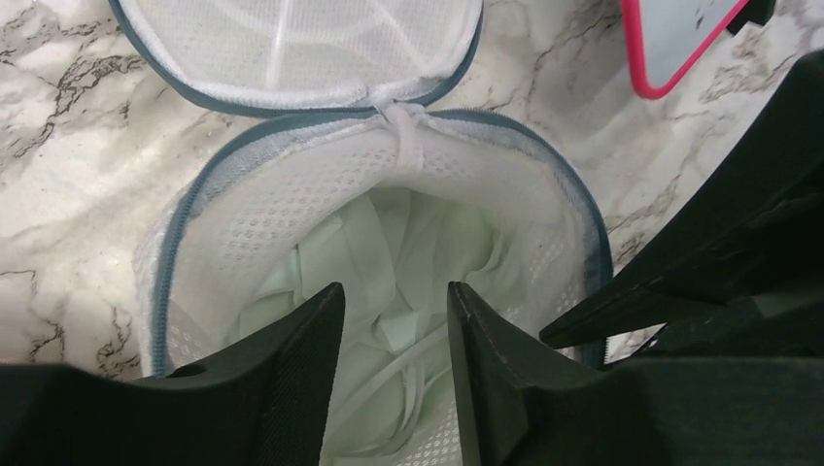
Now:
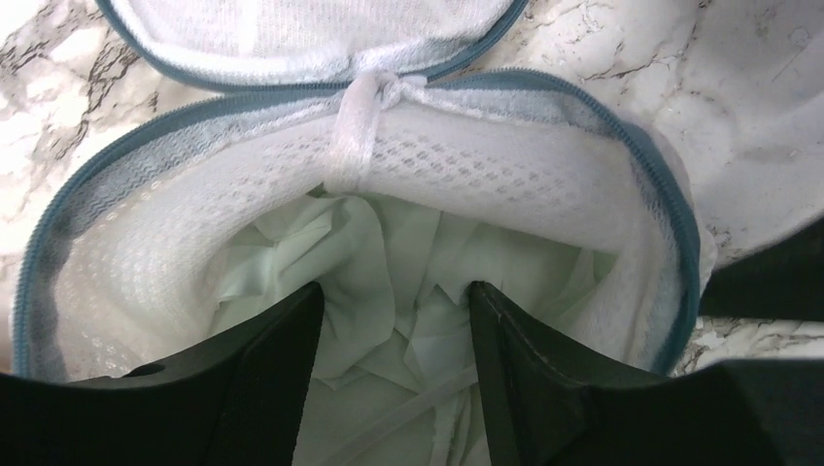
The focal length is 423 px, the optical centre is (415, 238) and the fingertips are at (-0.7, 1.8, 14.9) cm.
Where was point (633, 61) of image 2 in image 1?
[499, 100]
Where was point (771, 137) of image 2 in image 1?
[581, 153]
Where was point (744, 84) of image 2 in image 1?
[563, 119]
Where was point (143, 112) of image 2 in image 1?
[113, 118]
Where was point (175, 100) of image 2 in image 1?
[147, 109]
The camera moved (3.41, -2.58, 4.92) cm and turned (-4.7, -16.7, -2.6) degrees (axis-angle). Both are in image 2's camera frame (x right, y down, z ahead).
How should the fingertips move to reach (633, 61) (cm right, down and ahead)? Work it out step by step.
Match in image 1: (499, 100)
Lens distortion: small, but the shift is too small to rely on once the turn is undone
Estimated depth ≈ 16.0 cm
Right of the camera = (x - centre x) * depth / focal length = (633 - 415) * 16.0 / 423 = 8.2 cm
Down from the camera = (y - centre y) * depth / focal length = (61 - 238) * 16.0 / 423 = -6.7 cm
From the fingertips = (right, down, depth) - fingertips = (8.2, -6.7, 16.0) - (-0.7, 1.8, 14.9) = (8.9, -8.5, 1.1) cm
Would the fingertips close on that exact spot? no
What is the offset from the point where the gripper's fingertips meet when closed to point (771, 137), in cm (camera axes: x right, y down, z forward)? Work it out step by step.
Match in image 1: (581, 153)
Lens distortion: small
Without the rotation = (581, 153) rotated by (4.7, 16.7, 2.6) degrees = (759, 109)
Parallax in y = 109 - 137 = -28 px
Pixels from centre = 109 - 238 = -129 px
Depth = (focal length * move down - pixels from centre * move ahead) / parallax = (423 * (-2.58) - (-129) * 4.92) / (-28) = (-1091.34 - (-634.68)) / (-28) = -456.66 / (-28) = 16.3 cm
Right of the camera ≈ 13.9 cm
Down from the camera ≈ -3.9 cm
From the fingertips = (right, down, depth) - fingertips = (13.9, -3.9, 16.3) - (-0.7, 1.8, 14.9) = (14.6, -5.7, 1.4) cm
Would the fingertips close on that exact spot? no
